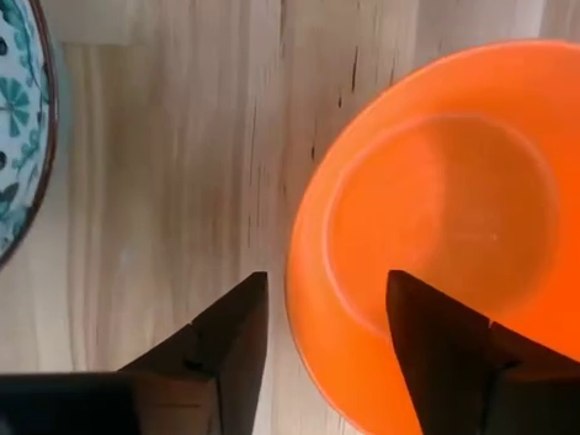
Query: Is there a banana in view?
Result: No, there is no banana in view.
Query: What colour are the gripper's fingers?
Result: The gripper's fingers are black.
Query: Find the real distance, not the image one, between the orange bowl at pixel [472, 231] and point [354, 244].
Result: ~4.2 cm
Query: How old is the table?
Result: The photo can't show how old the table is.
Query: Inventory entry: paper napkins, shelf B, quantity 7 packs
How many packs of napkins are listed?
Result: 7 packs
